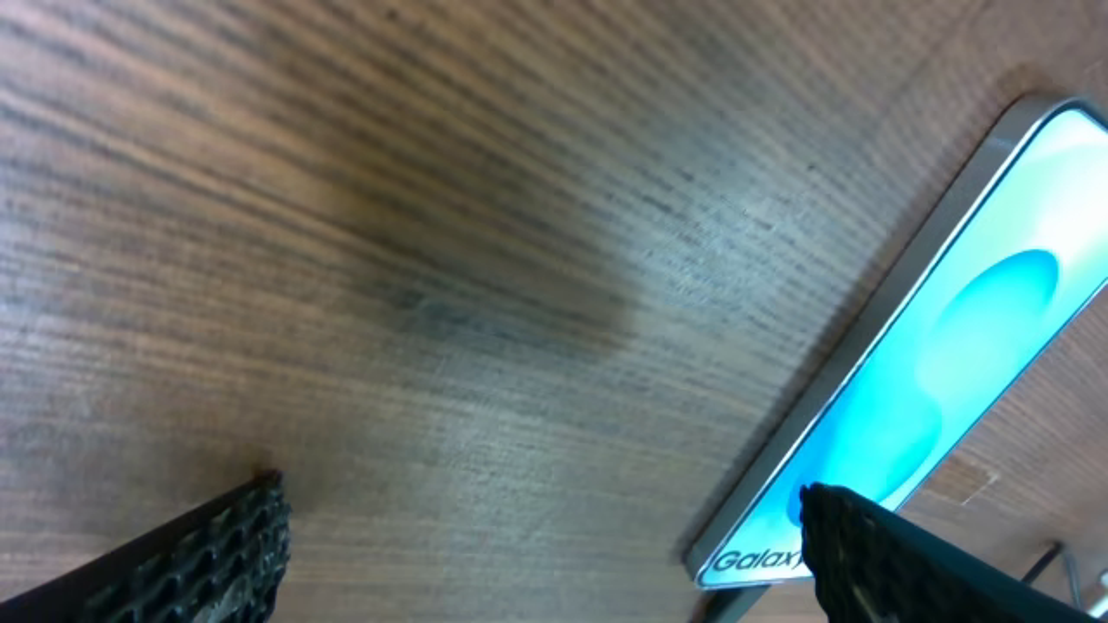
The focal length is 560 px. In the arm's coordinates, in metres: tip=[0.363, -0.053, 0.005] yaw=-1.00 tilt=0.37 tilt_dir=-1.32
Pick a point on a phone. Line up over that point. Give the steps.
Phone: pixel (998, 274)
Where the gripper would land: (517, 436)
Error right in the picture ≈ 0.113 m
Error up in the picture ≈ 0.019 m
Picture right, in the arm's axes = (cos(yaw), sin(yaw)) = (cos(-1.00), sin(-1.00)) = (0.540, -0.841)
Picture up, in the arm's axes = (-sin(yaw), cos(yaw)) = (0.841, 0.540)
Move = error right · picture right + error up · picture up = 0.113 · (0.540, -0.841) + 0.019 · (0.841, 0.540) = (0.077, -0.085) m
Goal = tip + move = (0.363, -0.053) + (0.077, -0.085) = (0.440, -0.138) m
Length of the move = √(0.077² + (-0.085)²) = 0.115 m
Lined up before moving (within 0.02 m)? 0.115 ≥ 0.02, so no
